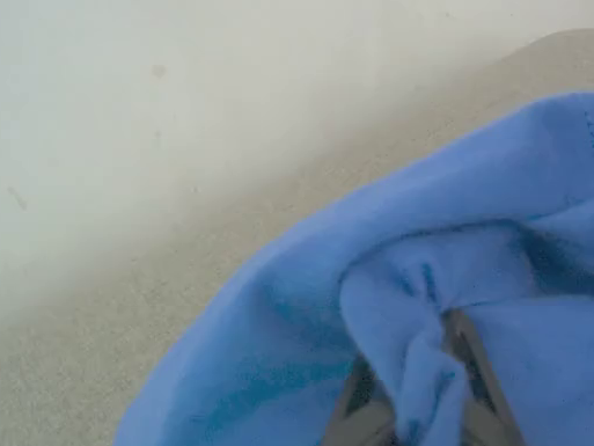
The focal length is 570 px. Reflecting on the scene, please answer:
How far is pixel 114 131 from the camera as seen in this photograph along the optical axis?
467mm

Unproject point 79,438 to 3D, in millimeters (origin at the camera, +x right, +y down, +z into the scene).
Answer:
(-89, 91, 266)

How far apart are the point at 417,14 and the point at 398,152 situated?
255 mm

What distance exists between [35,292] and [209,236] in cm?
21.7

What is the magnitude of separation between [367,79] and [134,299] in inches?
13.80

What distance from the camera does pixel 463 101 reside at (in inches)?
16.46

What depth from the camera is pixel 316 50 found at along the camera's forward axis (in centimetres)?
52.8

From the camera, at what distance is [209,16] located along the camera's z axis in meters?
0.46

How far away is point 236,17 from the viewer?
46.9cm

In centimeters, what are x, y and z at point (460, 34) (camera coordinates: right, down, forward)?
(17.9, -21.1, 62.1)

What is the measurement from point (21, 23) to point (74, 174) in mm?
114

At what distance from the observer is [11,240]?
18.54 inches

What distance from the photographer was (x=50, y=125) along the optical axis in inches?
17.29

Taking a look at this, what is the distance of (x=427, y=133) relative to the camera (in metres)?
0.39

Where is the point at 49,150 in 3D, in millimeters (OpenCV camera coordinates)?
(-166, -50, 449)

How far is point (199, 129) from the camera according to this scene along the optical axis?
50.7 centimetres
